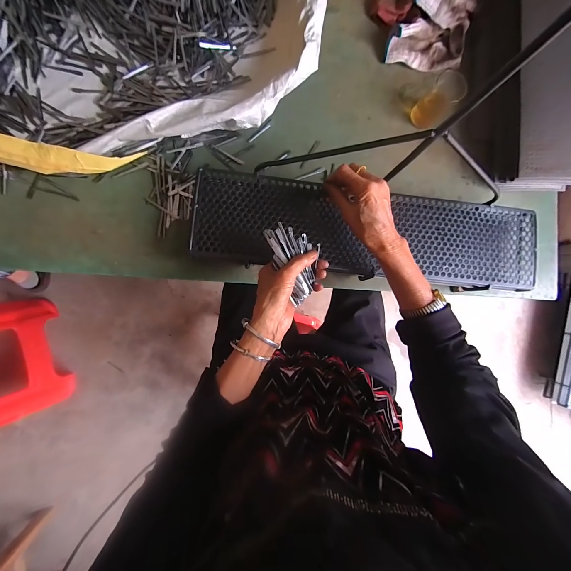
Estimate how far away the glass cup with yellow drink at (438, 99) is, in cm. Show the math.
Edges: (461, 74), (415, 127)
Actual span ~ 13.3 cm
Span in pixels = sqrt((461 - 415)**2 + (127 - 74)**2) = 70 px
Focal length ~ 260 px
Depth = focal length * actual span / span in pixels = 260 * 13.3 / 70 = 49.4 cm
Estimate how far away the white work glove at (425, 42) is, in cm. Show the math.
Edges: (386, 45), (464, 44)
Actual span ~ 15.6 cm
Span in pixels = sqrt((464 - 386)**2 + (45 - 44)**2) = 78 px
Depth = focal length * actual span / span in pixels = 260 * 15.6 / 78 = 52.0 cm
